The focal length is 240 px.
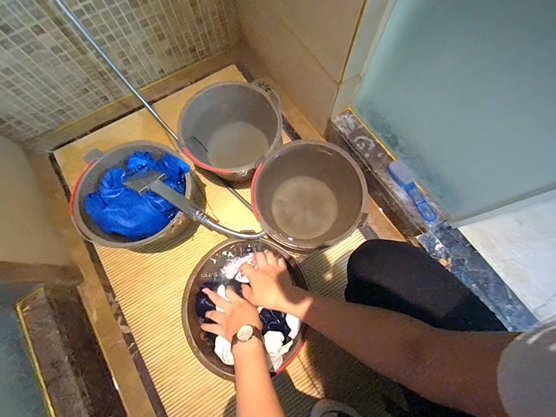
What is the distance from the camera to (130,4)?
0.695m

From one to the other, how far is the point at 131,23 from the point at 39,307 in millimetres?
823

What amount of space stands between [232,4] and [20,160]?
87.2 centimetres

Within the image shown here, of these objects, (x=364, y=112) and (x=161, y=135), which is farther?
(x=161, y=135)

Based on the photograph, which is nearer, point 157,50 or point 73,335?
point 73,335

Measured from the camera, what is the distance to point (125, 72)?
33.45 inches

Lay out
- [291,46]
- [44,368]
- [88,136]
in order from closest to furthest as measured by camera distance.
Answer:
[44,368] → [291,46] → [88,136]

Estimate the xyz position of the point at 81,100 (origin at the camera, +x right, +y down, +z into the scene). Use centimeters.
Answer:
(-67.4, -37.0, 83.7)

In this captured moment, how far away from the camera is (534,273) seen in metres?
0.708

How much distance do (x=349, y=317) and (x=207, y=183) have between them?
0.595 m

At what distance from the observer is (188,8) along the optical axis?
786 mm

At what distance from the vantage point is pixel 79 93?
0.814 meters

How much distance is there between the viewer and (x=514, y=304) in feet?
2.192

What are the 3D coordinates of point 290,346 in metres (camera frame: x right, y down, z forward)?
(0.026, 0.287, 0.507)

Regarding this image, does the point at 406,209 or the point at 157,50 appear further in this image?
the point at 157,50

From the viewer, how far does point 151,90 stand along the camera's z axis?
0.912m

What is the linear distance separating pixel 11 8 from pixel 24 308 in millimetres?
715

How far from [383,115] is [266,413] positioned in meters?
0.706

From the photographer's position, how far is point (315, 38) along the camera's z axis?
0.622 meters

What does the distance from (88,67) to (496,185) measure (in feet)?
3.918

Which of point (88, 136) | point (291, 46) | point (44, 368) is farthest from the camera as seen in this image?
point (88, 136)

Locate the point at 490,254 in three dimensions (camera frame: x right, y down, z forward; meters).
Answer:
(0.641, 0.139, 0.738)

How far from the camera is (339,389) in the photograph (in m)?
0.627
